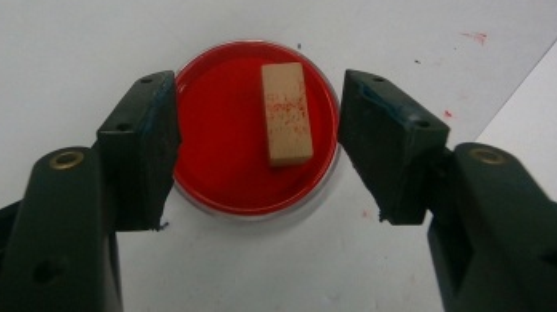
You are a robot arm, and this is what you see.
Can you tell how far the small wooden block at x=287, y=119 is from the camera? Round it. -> 13 cm
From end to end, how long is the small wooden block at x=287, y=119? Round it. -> 4 cm
